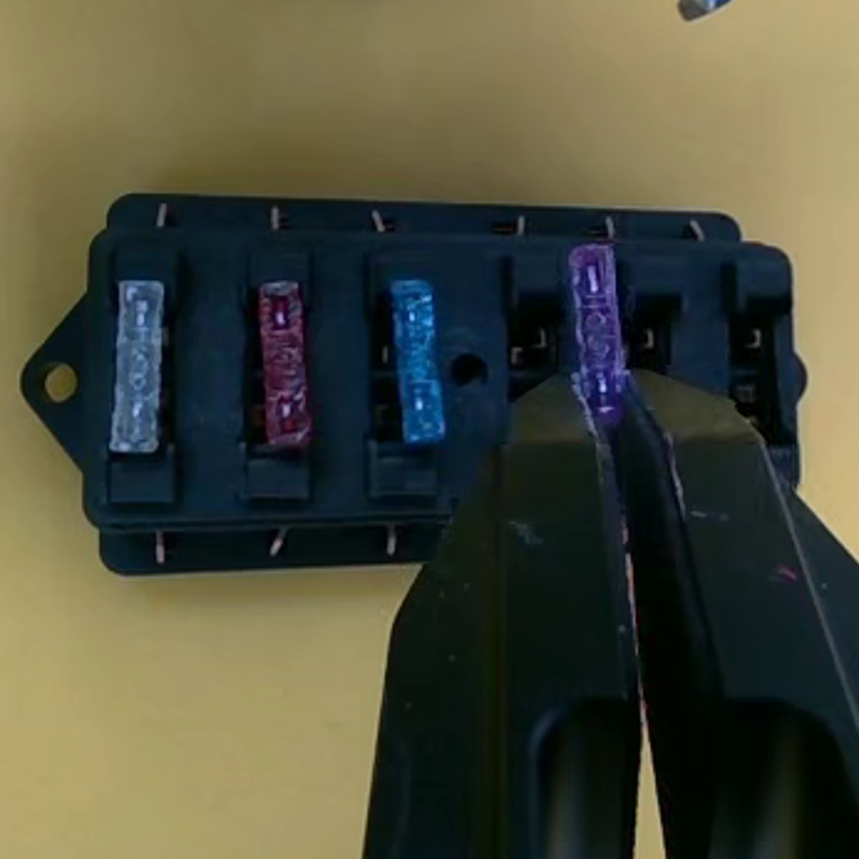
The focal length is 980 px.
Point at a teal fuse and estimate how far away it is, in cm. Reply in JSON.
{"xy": [408, 294], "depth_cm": 12.0}
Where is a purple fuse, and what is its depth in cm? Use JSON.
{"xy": [602, 356], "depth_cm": 11.0}
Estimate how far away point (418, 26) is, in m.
0.149
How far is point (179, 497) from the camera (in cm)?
11.6
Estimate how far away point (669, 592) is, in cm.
6.8
